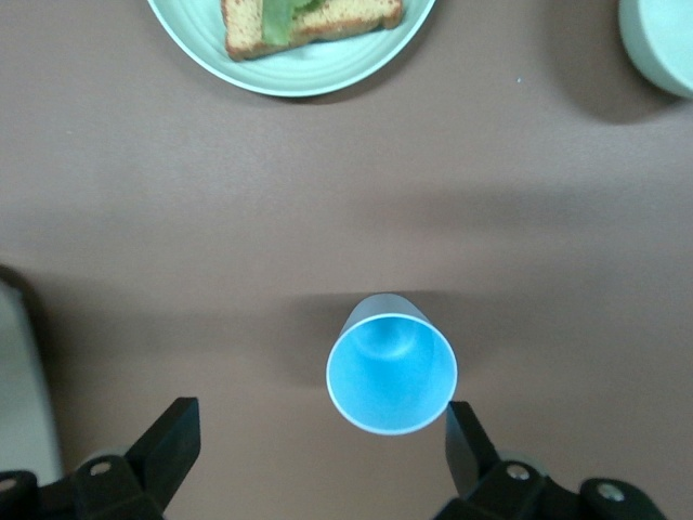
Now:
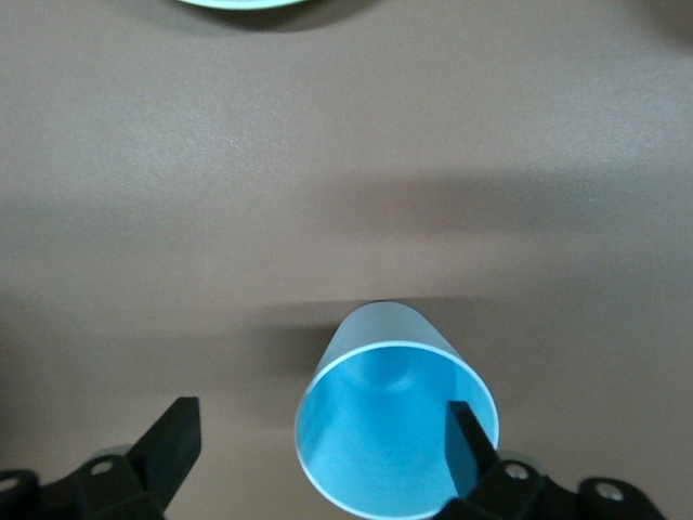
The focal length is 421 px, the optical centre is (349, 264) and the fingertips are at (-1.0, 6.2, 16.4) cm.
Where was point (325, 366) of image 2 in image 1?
[340, 338]
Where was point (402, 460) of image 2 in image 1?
[396, 400]
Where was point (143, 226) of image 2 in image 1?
[212, 238]
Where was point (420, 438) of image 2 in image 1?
[409, 386]
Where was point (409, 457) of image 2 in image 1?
[401, 398]
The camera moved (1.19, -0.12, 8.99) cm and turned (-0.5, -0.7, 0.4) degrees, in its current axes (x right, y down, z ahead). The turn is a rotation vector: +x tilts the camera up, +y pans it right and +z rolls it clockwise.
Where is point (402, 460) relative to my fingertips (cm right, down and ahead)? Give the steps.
Same point in image 1: (396, 400)
Lens distortion: small
With the camera's turn undone = (396, 400) rotated by (0.5, 0.7, -0.4) degrees = (402, 396)
Disparity in y = 396 - 460 = -64 px
Pixels from centre = 396 - 264 = 132 px
Depth = (focal length · move down - pixels from centre · move ahead) / disparity = (421 · (-0.12) - 132 · 8.99) / (-64) = (-50.52 - 1186.68) / (-64) = -1237.2 / (-64) = 19.3 cm
Right of the camera = (x - centre x) · depth / focal length = (402 - 349) · 19.3 / 421 = 2.4 cm
Down from the camera = (y - centre y) · depth / focal length = (460 - 264) · 19.3 / 421 = 9.0 cm
Offset = (right, down, depth) - fingertips = (2.4, 9.0, 19.3) - (-1.0, 6.2, 16.4) = (3.4, 2.8, 2.9) cm
Between the fingers? no
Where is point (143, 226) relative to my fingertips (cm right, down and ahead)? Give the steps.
Same point in image 1: (212, 238)
Lens distortion: small
With the camera's turn undone = (212, 238) rotated by (0.5, 0.7, -0.4) degrees = (217, 235)
Disparity in x = 217 - 143 = 74 px
Pixels from centre = 217 - 349 = -132 px
Depth = (focal length · move right - pixels from centre · move ahead) / disparity = (421 · 1.19 - (-132) · 8.99) / 74 = (500.99 - (-1186.68)) / 74 = 1687.67 / 74 = 22.8 cm
Right of the camera = (x - centre x) · depth / focal length = (143 - 349) · 22.8 / 421 = -11.2 cm
Down from the camera = (y - centre y) · depth / focal length = (226 - 264) · 22.8 / 421 = -2.1 cm
Offset = (right, down, depth) - fingertips = (-11.2, -2.1, 22.8) - (-1.0, 6.2, 16.4) = (-10.2, -8.3, 6.4) cm
Between the fingers? no
